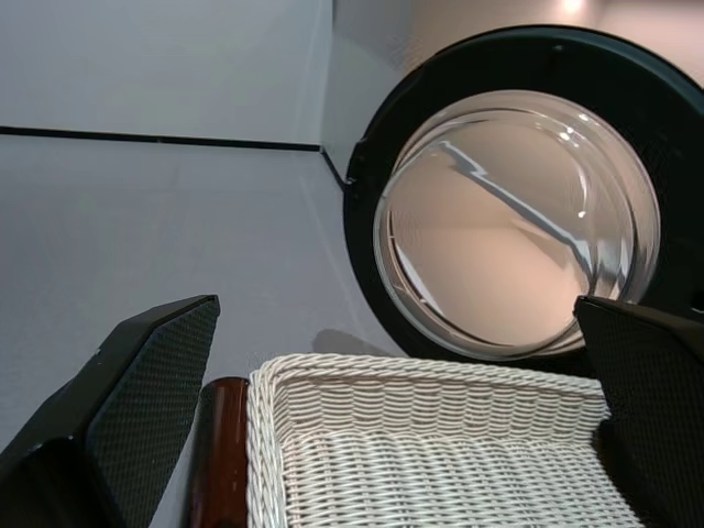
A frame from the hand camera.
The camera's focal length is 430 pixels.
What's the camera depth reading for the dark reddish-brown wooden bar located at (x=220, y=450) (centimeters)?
28.7 centimeters.

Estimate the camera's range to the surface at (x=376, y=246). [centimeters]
50.4 centimeters.

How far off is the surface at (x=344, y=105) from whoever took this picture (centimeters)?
155.8 centimeters.

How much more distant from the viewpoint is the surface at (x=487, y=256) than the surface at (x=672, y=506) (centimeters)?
39.1 centimeters.

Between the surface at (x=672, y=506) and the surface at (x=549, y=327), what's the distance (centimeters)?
39.9 centimeters.

